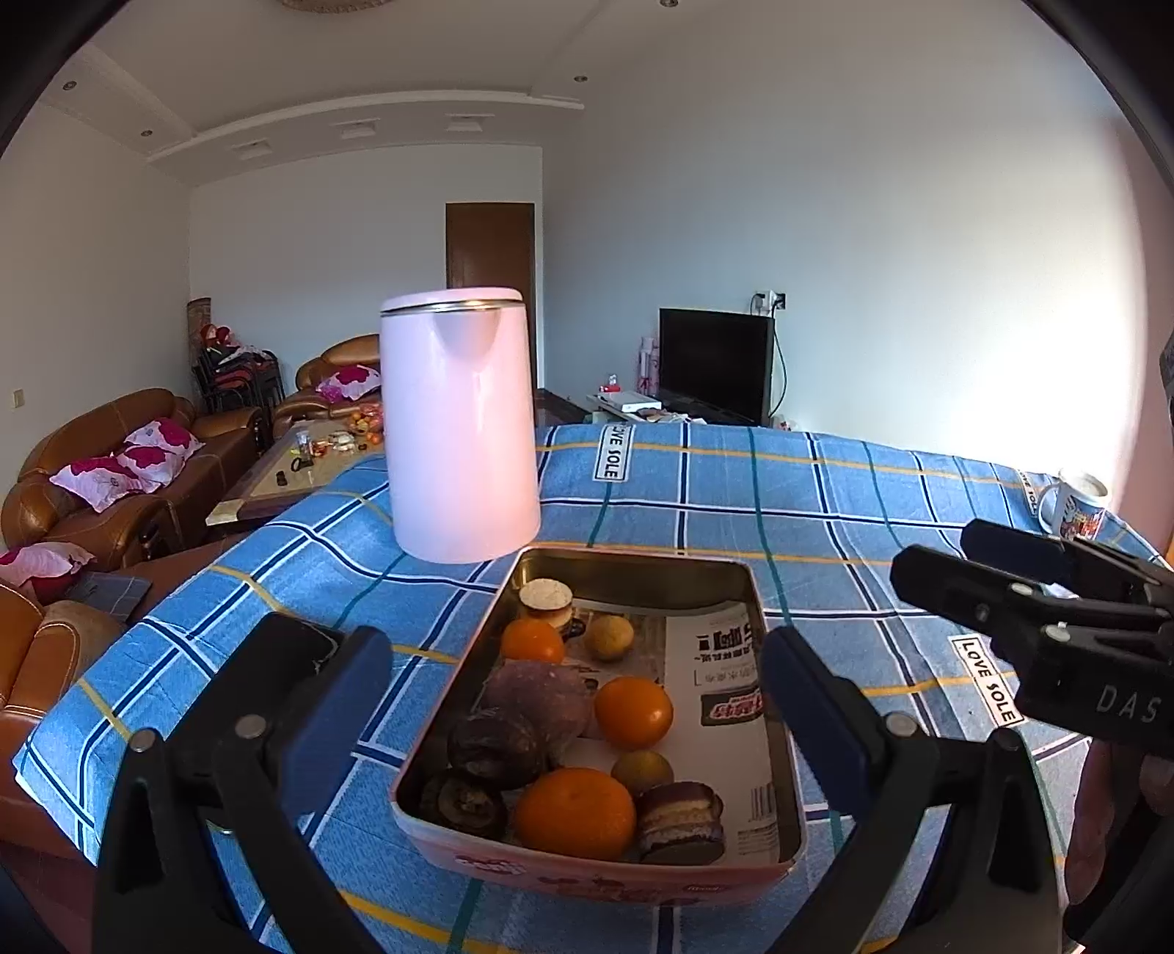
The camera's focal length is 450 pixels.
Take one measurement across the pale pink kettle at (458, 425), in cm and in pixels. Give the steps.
True span ≈ 12.3 cm
Opposite edges: (383, 431), (533, 421)
Span in pixels = √((533 − 383)² + (431 − 421)²) = 150 px
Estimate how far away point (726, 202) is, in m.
1.702
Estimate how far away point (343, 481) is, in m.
0.435
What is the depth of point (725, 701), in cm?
21.8
